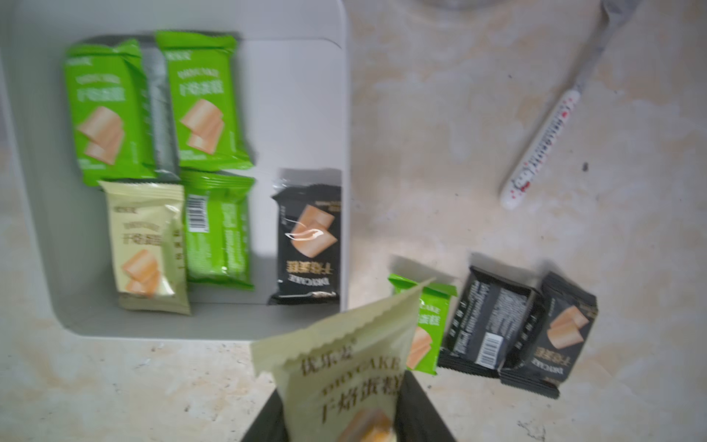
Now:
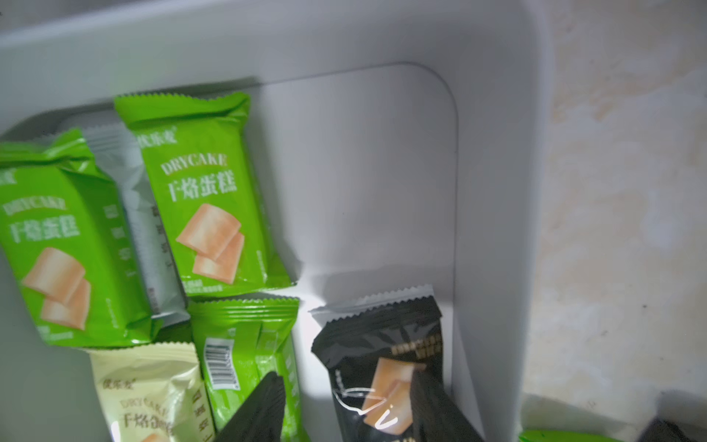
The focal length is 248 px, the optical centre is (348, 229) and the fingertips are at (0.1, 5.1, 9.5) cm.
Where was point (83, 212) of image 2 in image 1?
[130, 86]
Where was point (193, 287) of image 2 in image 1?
[186, 155]
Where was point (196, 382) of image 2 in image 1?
[178, 221]
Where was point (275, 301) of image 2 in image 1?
[238, 178]
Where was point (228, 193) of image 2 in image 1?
[217, 94]
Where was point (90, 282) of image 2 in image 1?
[125, 131]
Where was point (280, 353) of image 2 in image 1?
[239, 205]
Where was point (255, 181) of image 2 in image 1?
[234, 91]
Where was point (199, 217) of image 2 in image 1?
[197, 107]
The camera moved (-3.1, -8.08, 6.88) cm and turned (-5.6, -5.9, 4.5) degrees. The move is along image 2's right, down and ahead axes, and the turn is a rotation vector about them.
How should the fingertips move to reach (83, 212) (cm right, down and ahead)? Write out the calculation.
Match in image 1: (130, 86)
Lens distortion: small, but non-square pixels can throw off triangulation
Estimated depth ≈ 8.8 cm
Right of the camera = (x - centre x) · depth / focal length = (83 - 348) · 8.8 / 248 = -9.4 cm
Down from the camera = (y - centre y) · depth / focal length = (212 - 229) · 8.8 / 248 = -0.6 cm
Offset = (right, down, depth) - fingertips = (-9.4, -0.6, 8.8) - (0.1, 5.1, 9.5) = (-9.5, -5.7, -0.7) cm
Would closing now pinch that exact spot? no
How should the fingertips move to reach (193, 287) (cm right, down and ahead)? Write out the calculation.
Match in image 1: (186, 155)
Lens distortion: small, but non-square pixels can throw off triangulation
Estimated depth ≈ 10.2 cm
Right of the camera ≈ -6.4 cm
Down from the camera ≈ 2.2 cm
Offset = (right, down, depth) - fingertips = (-6.4, 2.2, 10.2) - (0.1, 5.1, 9.5) = (-6.5, -2.9, 0.7) cm
Would closing now pinch that exact spot? no
